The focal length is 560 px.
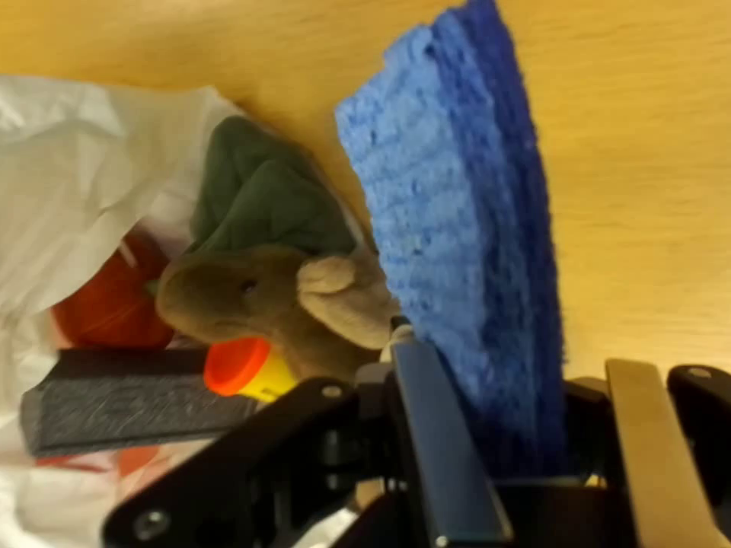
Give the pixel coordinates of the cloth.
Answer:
[438,182]

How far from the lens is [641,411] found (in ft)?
0.340

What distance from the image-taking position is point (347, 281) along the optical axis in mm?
217

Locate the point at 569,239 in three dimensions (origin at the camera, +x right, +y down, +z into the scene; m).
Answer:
(0.092, -0.016, 0.261)

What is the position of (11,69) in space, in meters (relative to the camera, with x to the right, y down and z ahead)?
(-0.214, -0.123, 0.324)

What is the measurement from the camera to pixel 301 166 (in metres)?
0.273

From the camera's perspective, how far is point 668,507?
79mm

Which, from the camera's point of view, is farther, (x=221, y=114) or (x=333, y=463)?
(x=221, y=114)

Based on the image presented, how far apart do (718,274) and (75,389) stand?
29.6 cm

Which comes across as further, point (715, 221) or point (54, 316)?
point (54, 316)

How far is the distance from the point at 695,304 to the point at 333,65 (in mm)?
193

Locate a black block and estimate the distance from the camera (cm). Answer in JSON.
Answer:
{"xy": [134, 404], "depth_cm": 28.7}

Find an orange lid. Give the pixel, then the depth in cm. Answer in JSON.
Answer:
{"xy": [241, 369], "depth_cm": 27.3}

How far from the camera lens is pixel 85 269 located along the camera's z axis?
0.217 metres

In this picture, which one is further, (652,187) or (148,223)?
(148,223)

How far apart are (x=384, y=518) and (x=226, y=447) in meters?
0.031

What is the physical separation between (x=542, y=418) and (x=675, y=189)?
173mm

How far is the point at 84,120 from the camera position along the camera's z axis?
20.8cm

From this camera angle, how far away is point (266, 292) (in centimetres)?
23.6

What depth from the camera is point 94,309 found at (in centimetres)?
28.8
